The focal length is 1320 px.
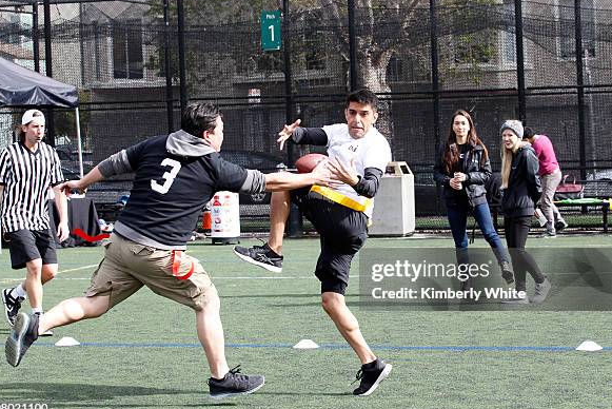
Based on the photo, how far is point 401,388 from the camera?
797 cm

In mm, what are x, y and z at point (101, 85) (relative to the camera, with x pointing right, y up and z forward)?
(-4064, 2357, 26241)

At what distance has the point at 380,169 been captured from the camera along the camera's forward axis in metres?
8.07

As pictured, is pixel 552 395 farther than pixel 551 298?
No

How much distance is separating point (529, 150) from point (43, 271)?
15.4 feet

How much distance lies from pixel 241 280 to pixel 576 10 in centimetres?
1062

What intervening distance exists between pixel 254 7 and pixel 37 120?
14.9 metres

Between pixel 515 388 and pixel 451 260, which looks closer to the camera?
pixel 515 388

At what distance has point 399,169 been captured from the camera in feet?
75.4

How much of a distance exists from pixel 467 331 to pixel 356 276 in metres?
5.19

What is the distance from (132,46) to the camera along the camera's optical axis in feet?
83.5

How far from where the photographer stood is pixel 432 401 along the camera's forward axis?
7516mm

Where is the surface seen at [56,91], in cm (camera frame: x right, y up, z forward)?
(-405, 184, 2138)

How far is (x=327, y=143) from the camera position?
865 centimetres

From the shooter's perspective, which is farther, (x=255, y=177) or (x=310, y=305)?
(x=310, y=305)

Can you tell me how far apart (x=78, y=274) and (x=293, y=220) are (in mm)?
7515

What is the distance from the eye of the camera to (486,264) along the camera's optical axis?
14865mm

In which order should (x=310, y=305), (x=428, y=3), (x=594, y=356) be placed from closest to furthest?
1. (x=594, y=356)
2. (x=310, y=305)
3. (x=428, y=3)

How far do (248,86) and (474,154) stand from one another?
1261cm

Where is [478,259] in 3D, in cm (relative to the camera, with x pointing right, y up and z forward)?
(200, -64, 1528)

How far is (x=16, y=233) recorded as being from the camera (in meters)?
10.7

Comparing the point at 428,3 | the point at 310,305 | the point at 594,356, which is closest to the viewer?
the point at 594,356

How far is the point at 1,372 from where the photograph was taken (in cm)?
876
